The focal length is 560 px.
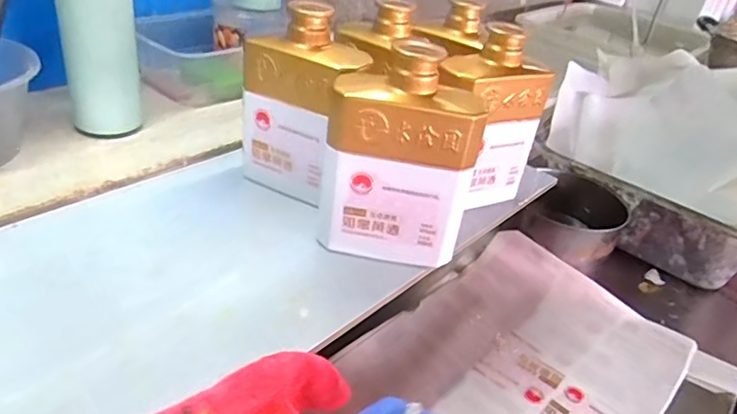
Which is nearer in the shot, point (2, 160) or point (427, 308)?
point (2, 160)

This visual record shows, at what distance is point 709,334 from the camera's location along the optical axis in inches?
23.64

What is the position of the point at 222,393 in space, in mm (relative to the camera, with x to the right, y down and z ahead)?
(-77, 98, 293)

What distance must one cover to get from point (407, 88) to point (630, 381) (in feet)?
1.190

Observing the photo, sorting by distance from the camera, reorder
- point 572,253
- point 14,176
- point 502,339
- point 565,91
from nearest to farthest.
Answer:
1. point 14,176
2. point 502,339
3. point 572,253
4. point 565,91

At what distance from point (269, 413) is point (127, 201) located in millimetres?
245

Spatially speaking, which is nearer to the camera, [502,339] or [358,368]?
[358,368]

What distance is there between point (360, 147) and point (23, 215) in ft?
0.870

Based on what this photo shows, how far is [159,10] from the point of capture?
682mm

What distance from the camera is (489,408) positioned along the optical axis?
0.476 m

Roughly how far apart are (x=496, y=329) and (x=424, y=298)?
8.0 centimetres

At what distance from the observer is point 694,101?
0.795 metres

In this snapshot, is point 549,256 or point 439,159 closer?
point 439,159

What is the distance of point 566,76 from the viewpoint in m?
0.843

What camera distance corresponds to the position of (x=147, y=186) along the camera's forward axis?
48.4 centimetres

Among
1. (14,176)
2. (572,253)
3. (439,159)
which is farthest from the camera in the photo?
(572,253)

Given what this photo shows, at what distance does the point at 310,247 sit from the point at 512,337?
248 millimetres

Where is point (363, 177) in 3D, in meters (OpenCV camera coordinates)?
(-0.004, -0.022, 0.411)

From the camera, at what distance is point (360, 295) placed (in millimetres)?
435

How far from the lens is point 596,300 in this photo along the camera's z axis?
0.612 m

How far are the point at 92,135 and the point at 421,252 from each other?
34.0 cm

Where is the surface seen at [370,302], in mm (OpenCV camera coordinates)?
(2, 75, 435)

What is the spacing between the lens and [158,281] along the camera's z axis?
385 mm
